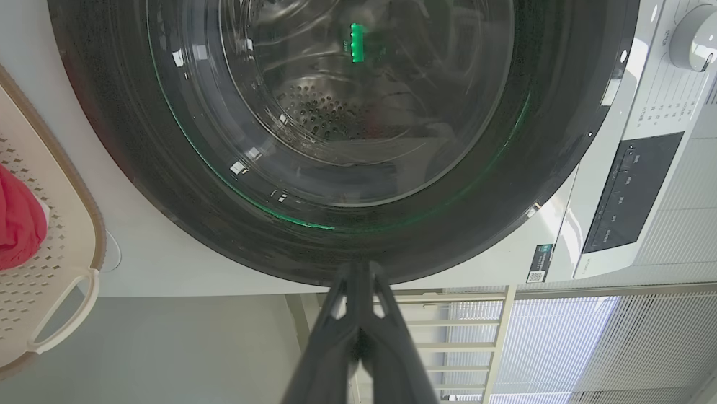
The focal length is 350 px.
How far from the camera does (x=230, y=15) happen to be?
1.206 ft

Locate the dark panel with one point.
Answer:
(629,191)

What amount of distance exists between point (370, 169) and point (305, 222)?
106 mm

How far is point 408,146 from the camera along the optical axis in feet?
1.42

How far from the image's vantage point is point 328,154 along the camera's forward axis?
17.47 inches

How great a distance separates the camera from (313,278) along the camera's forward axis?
0.43 meters

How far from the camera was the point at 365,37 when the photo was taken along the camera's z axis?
39.1 centimetres

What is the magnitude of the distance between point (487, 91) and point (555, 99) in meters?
0.07

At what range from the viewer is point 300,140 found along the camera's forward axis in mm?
439

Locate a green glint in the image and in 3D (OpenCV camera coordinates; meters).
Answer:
(356, 38), at (-0.002, -0.176, 0.392)

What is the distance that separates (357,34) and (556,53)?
197 mm

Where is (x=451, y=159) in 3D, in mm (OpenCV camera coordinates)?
(110, -51, 419)

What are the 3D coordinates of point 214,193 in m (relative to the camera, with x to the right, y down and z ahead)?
(-0.170, -0.010, 0.412)

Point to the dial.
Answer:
(703, 34)

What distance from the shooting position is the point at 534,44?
1.089 feet

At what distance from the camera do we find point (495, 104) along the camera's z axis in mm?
374

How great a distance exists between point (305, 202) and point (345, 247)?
7.7 centimetres
